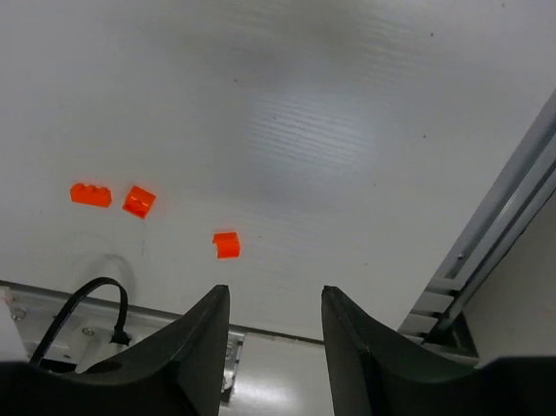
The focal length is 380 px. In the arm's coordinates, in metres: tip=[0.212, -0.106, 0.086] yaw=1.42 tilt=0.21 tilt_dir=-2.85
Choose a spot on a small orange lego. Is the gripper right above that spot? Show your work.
Small orange lego: at (139, 200)
Spot straight below the gripper: (291, 163)
Gap right in the picture ~ -0.098 m
Gap up in the picture ~ -0.026 m
Picture right, in the arm's axes = (cos(yaw), sin(yaw)) = (cos(1.42), sin(1.42)) = (0.150, 0.989)
Picture up, in the arm's axes = (-sin(yaw), cos(yaw)) = (-0.989, 0.150)
Move = gap right * picture right + gap up * picture up = -0.098 * (0.150, 0.989) + (-0.026) * (-0.989, 0.150) = (0.011, -0.101) m
New position = tip + move = (0.212, -0.106) + (0.011, -0.101) = (0.223, -0.207) m
Distance to move = sqrt(0.011**2 + (-0.101)**2) = 0.102 m
Lined up (within 0.02 m)? 0.102 >= 0.02, so no
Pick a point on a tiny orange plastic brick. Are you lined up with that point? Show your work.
Tiny orange plastic brick: at (228, 242)
Spot straight below the gripper: (291, 163)
Gap right in the picture ~ -0.042 m
Gap up in the picture ~ -0.060 m
Picture right, in the arm's axes = (cos(yaw), sin(yaw)) = (cos(1.42), sin(1.42)) = (0.150, 0.989)
Picture up, in the arm's axes = (-sin(yaw), cos(yaw)) = (-0.989, 0.150)
Move = gap right * picture right + gap up * picture up = -0.042 * (0.150, 0.989) + (-0.060) * (-0.989, 0.150) = (0.053, -0.051) m
New position = tip + move = (0.212, -0.106) + (0.053, -0.051) = (0.265, -0.157) m
Distance to move = sqrt(0.053**2 + (-0.051)**2) = 0.074 m
Lined up (within 0.02 m)? 0.074 >= 0.02, so no
